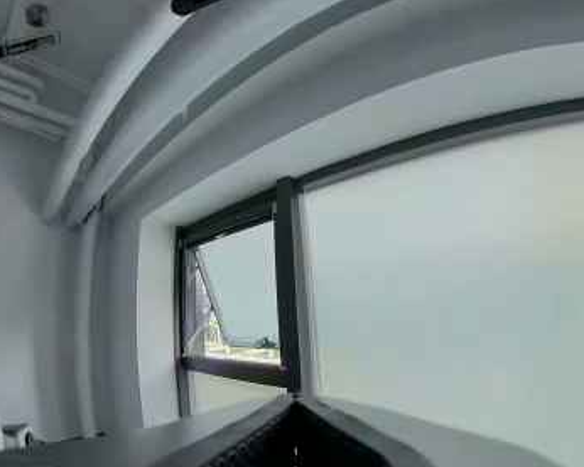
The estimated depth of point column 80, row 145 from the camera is 100 cm.
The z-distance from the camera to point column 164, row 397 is 126 cm.
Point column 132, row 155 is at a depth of 112 cm.
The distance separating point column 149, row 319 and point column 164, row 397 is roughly 49 cm.
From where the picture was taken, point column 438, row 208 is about 83 cm away.
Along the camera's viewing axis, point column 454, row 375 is 67 cm out.
